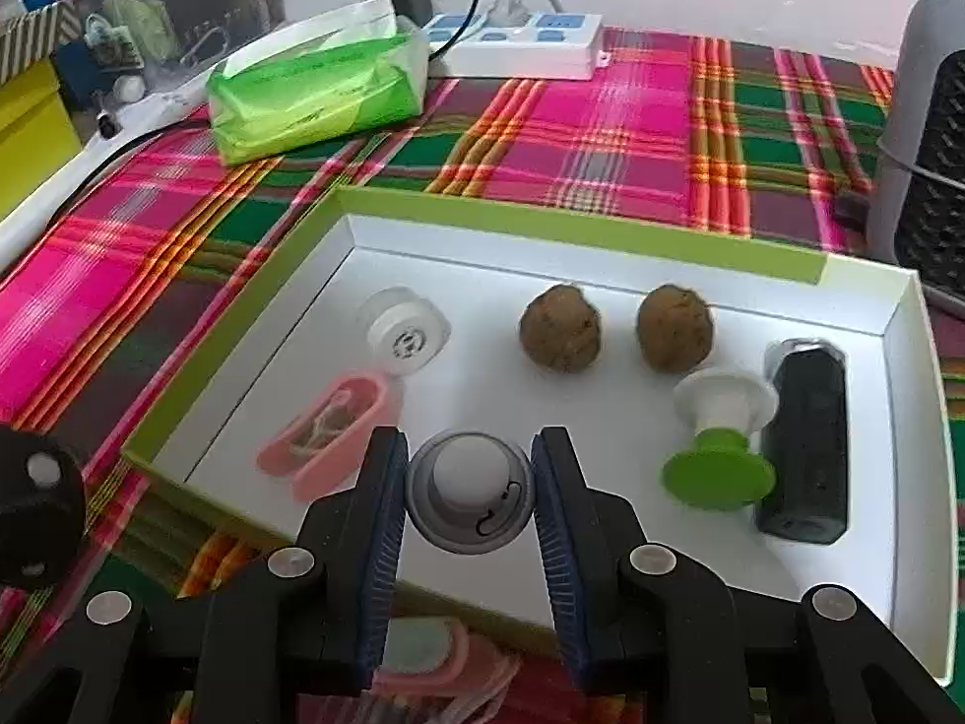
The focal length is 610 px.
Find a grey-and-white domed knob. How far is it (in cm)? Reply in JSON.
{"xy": [470, 500], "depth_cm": 9.7}
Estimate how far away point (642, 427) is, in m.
0.190
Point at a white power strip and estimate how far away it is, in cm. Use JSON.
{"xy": [527, 42], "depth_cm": 38.6}
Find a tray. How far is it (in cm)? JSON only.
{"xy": [923, 441], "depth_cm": 14.3}
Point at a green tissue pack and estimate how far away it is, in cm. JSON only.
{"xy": [315, 97], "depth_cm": 34.7}
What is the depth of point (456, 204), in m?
0.239
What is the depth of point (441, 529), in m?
0.099
